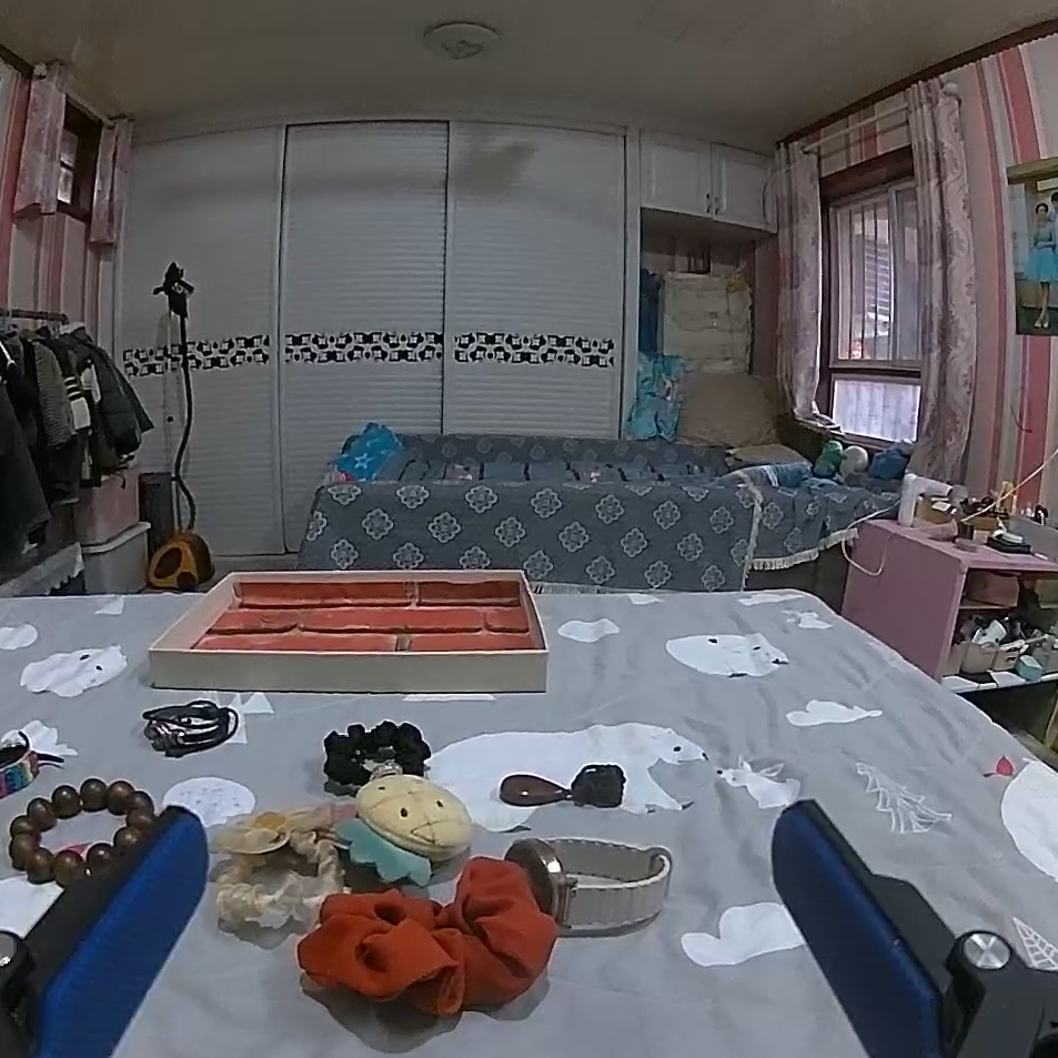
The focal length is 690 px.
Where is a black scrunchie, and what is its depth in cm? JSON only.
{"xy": [376, 749], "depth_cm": 42.9}
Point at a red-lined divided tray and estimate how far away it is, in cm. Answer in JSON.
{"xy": [363, 633], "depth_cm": 66.1}
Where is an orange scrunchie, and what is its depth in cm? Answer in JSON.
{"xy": [432, 944], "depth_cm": 22.5}
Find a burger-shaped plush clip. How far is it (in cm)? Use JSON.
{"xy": [410, 816], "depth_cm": 31.7}
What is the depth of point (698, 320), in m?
3.719
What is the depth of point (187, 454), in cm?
357.6
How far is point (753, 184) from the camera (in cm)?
334.7
